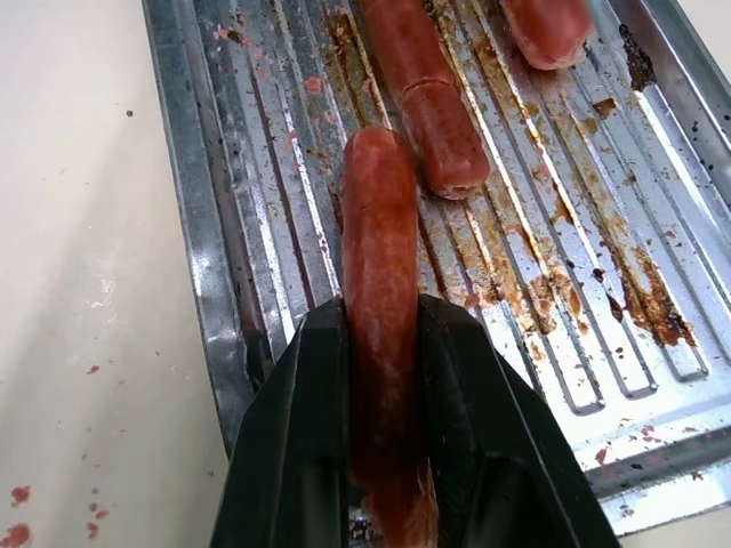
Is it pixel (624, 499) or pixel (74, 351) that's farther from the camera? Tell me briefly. It's pixel (74, 351).
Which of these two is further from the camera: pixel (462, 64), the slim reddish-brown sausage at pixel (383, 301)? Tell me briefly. Pixel (462, 64) is further.
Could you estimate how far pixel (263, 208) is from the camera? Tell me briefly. It's about 12.5 centimeters away.
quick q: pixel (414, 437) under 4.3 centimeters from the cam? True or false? false
